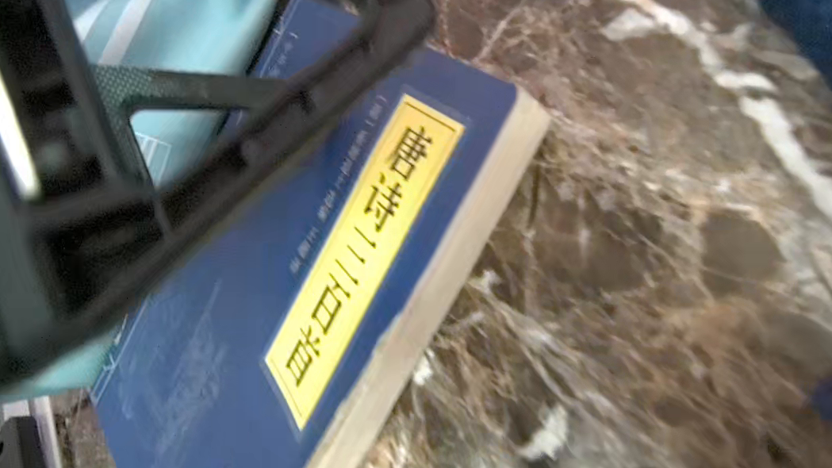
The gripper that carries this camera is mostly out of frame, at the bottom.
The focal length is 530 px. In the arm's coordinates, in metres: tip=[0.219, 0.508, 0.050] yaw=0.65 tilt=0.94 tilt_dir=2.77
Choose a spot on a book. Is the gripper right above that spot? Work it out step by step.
Book: at (262, 363)
Where the gripper would land: (532, 430)
Error right in the image ≈ -0.083 m
Error up in the image ≈ 0.013 m
Image right, in the arm's axes = (cos(yaw), sin(yaw)) = (cos(0.65), sin(0.65)) = (0.796, 0.605)
Image up, in the arm's axes = (-sin(yaw), cos(yaw)) = (-0.605, 0.796)
Move = error right × image right + error up × image up = -0.083 × (0.796, 0.605) + 0.013 × (-0.605, 0.796) = (-0.074, -0.040) m
Target = tip + move = (0.219, 0.508) + (-0.074, -0.040) = (0.145, 0.468) m
Length of the move = √((-0.074)² + (-0.040)²) = 0.084 m
Lined up (within 0.02 m)? 0.084 ≥ 0.02, so no
